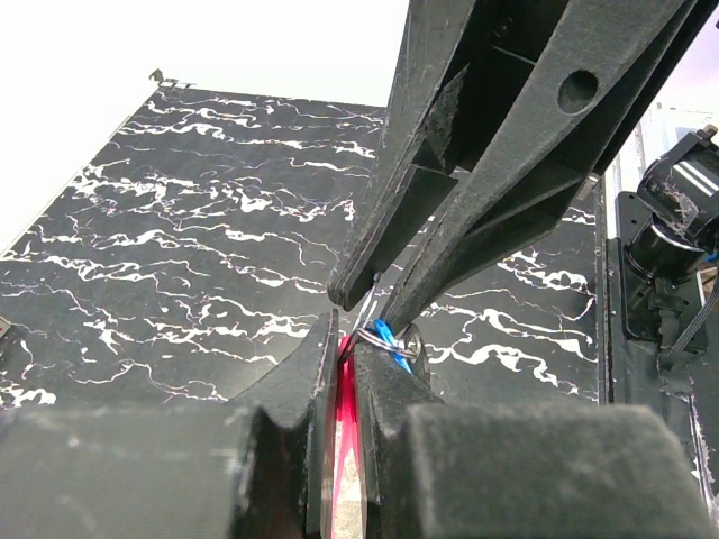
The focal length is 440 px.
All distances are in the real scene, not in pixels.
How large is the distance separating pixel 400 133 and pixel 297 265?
393mm

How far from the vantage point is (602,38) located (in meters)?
0.095

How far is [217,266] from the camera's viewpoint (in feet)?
1.691

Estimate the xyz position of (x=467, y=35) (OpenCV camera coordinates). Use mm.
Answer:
(30, -61, 113)

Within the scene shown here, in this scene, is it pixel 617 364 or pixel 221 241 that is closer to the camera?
pixel 617 364

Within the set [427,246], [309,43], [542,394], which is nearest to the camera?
[427,246]

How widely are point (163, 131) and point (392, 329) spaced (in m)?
0.678

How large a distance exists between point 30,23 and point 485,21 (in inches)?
27.63

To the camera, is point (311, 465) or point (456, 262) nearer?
point (311, 465)

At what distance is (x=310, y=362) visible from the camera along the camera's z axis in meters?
0.100

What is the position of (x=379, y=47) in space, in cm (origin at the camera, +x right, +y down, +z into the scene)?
(4.1, -33.2, 64.6)

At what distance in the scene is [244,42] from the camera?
2.337 ft

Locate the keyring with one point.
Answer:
[347,411]

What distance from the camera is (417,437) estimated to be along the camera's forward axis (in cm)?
3.2

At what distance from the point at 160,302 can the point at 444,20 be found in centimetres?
45.9

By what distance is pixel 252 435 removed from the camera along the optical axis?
0.035 m

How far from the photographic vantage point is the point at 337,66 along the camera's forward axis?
692 mm

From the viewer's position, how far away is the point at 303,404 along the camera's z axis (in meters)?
0.076
